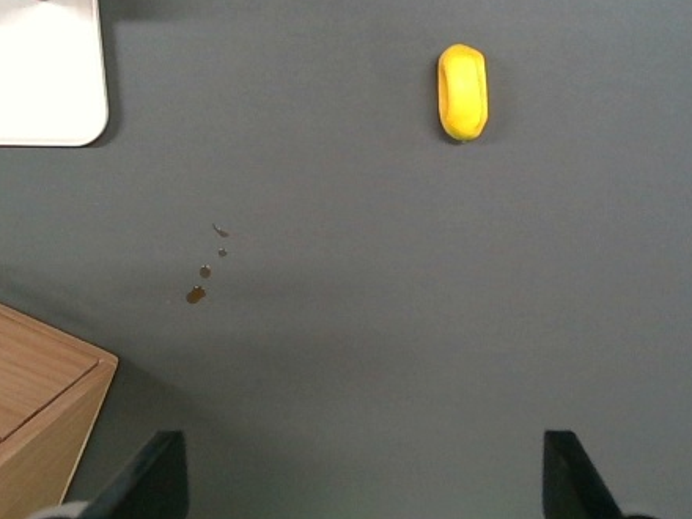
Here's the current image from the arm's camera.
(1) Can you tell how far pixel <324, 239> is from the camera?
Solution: Measured from the camera, pixel <324, 239> is 608 mm away.
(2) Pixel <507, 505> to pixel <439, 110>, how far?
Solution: Straight-line distance, pixel <507, 505> to pixel <439, 110>: 441 mm.
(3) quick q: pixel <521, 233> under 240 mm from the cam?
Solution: No.
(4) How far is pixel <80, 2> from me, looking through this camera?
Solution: The photo places pixel <80, 2> at a depth of 566 mm.
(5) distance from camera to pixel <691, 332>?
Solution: From the lens, pixel <691, 332> is about 597 mm away.
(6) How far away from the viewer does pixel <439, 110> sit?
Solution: The distance between the lens and pixel <439, 110> is 552 mm.
